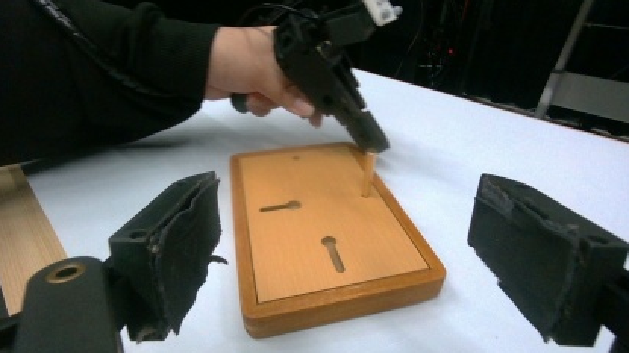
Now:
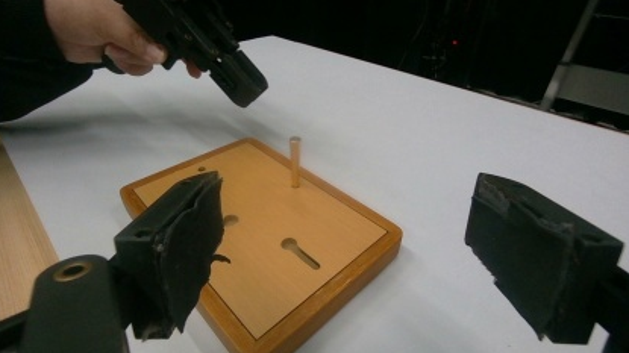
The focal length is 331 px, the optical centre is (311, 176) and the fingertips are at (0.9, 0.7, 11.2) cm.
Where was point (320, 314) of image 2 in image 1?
[321, 310]
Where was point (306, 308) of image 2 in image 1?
[310, 299]
